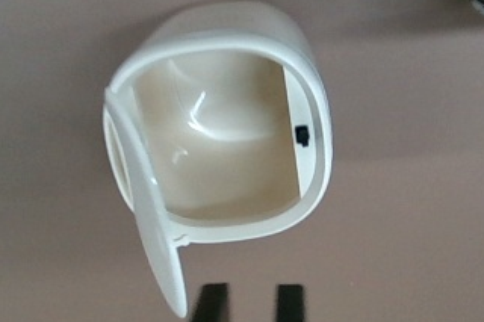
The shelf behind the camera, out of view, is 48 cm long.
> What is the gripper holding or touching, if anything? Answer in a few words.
Nothing
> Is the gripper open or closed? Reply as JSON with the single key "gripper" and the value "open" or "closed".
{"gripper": "open"}
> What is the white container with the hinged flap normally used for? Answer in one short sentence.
It is used for holding things inside, such as small items or rubbish.
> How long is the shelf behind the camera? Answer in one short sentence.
The shelf behind the camera is 48 cm long.
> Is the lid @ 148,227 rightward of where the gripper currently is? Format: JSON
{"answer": false}
